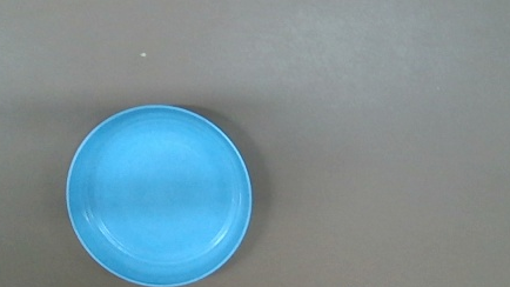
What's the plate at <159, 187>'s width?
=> 19.7 cm.
